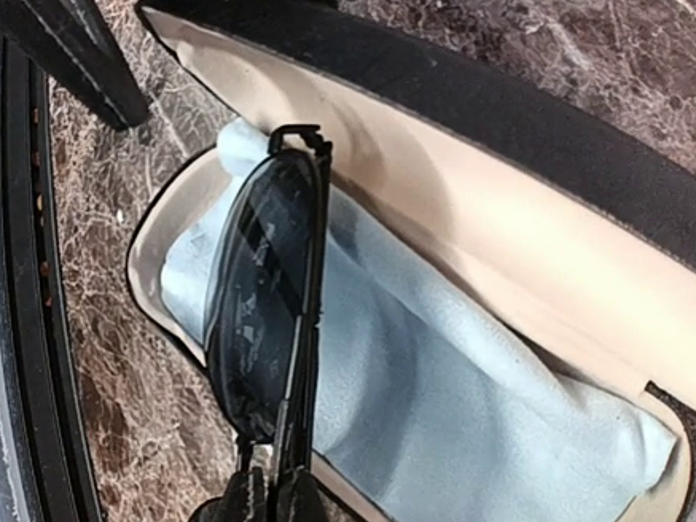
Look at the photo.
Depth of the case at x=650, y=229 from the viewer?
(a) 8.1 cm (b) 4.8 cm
b
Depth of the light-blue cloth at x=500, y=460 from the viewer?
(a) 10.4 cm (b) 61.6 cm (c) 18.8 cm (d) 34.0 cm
a
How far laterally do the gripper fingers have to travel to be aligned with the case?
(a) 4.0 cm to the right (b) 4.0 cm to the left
a
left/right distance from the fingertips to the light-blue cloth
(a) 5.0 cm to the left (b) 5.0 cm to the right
b
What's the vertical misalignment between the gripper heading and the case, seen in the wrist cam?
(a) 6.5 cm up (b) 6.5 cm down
a
